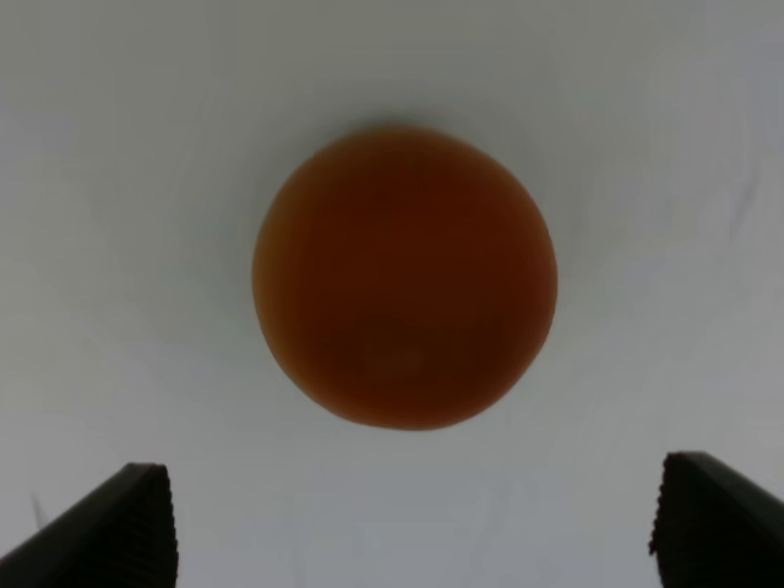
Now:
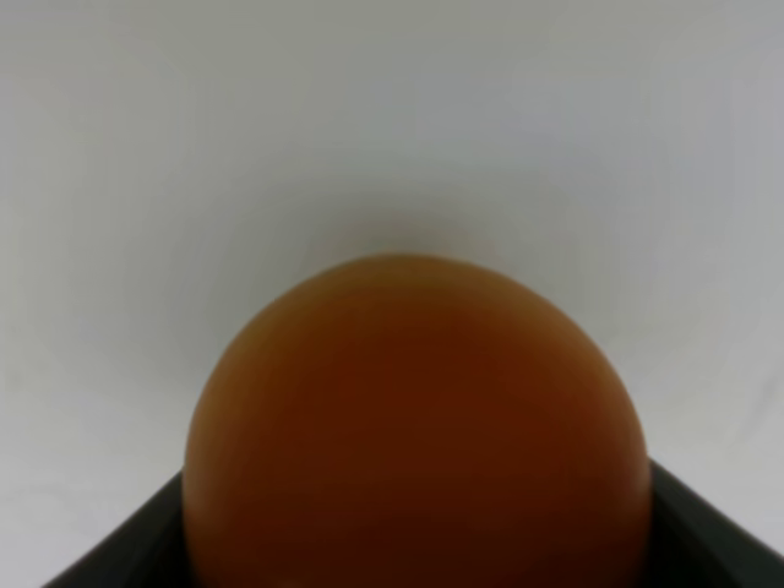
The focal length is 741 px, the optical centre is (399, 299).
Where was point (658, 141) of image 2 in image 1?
out of view
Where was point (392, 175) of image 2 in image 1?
[413, 18]
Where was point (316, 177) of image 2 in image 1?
[351, 21]
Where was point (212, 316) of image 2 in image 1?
[269, 145]
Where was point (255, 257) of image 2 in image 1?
[303, 93]
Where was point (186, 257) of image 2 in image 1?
[247, 94]
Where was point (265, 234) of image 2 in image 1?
[310, 72]
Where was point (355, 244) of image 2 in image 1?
[384, 80]
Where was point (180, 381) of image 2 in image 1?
[244, 203]
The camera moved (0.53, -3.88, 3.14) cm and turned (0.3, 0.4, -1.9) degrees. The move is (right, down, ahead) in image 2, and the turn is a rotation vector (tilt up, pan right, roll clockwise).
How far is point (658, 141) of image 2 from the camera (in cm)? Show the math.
Same point in image 1: out of view, so can't triangulate
Depth by eye ≈ 13.7 cm
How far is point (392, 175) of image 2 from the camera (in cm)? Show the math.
Same point in image 1: (413, 18)
Lens distortion: small
Without the rotation = (413, 18) rotated by (-0.3, -0.4, 1.9) degrees = (417, 23)
Disparity in y = 23 - 175 = -152 px
Pixels from centre = 23 - 299 = -276 px
Depth = (focal length × move down - pixels from centre × move ahead) / disparity = (741 × (-3.88) - (-276) × 3.14) / (-152) = (-2875.08 - (-866.64)) / (-152) = -2008.44 / (-152) = 13.2 cm
